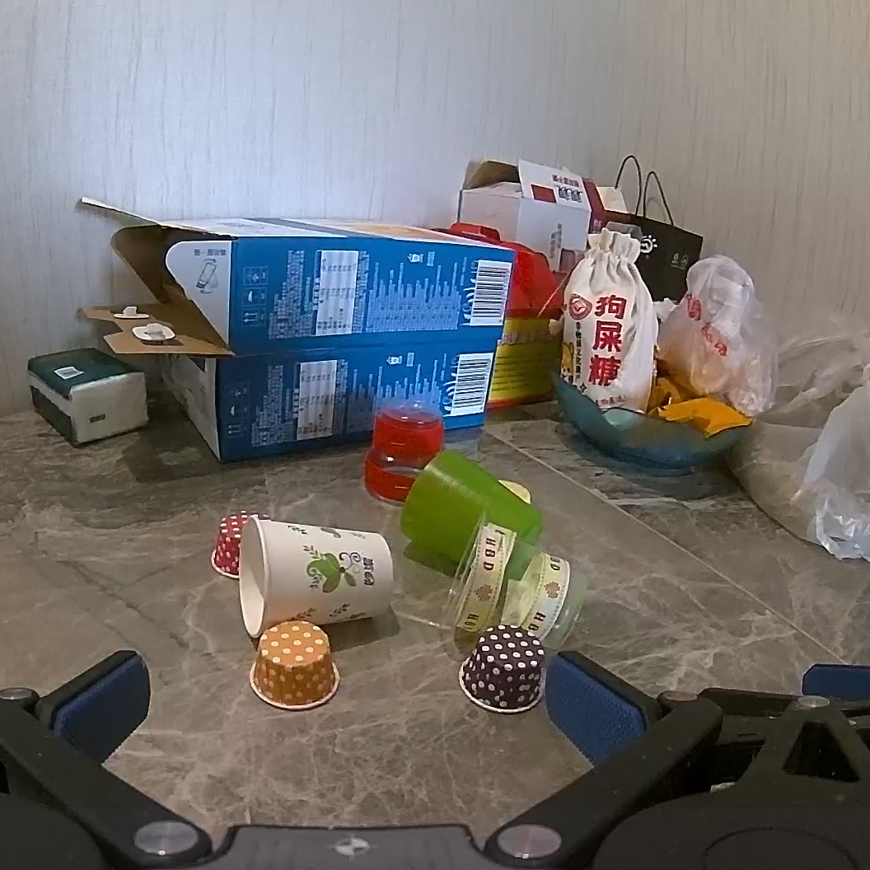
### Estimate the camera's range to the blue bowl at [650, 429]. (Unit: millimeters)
557 mm.

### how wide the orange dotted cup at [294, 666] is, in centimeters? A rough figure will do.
4 cm.

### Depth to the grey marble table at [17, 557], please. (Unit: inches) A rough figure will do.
16 in.

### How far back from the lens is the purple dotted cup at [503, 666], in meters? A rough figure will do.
0.31 m.

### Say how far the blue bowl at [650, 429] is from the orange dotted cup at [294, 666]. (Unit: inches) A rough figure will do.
17 in.

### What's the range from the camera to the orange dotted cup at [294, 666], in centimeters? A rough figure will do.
31 cm.

